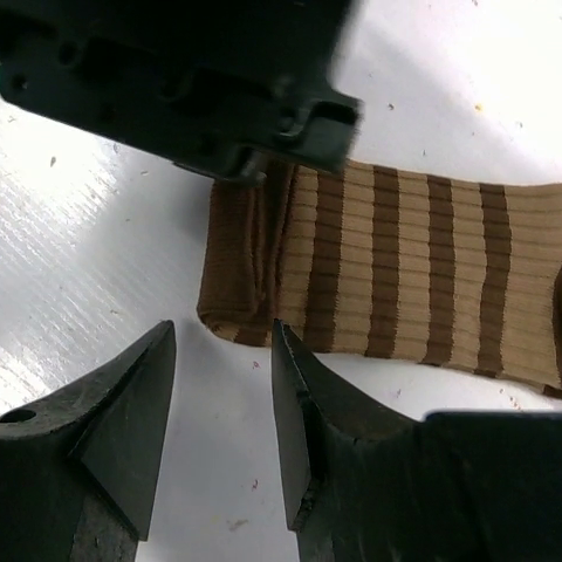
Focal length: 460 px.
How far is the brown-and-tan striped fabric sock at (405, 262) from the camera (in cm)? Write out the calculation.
Actual size ≈ 7.8 cm
Endpoints: (399, 358), (412, 173)
Apparent size = √((412 − 399)² + (358 − 173)²) = 185 px
Distance from the camera = focal length × actual size ÷ apparent size = 460 × 7.8 ÷ 185 = 19.4 cm
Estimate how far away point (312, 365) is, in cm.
10.7
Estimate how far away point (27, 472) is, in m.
0.051
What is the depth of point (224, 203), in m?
0.173
